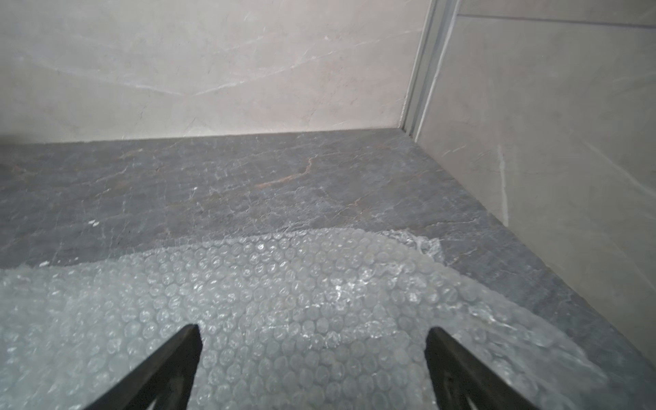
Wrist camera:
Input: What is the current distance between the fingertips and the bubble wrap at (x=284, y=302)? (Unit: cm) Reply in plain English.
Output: Around 10.0 cm, I'd say.
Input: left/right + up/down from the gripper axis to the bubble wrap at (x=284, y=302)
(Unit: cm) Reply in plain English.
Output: It's 2.9 cm to the left and 6.3 cm down in the gripper's frame.
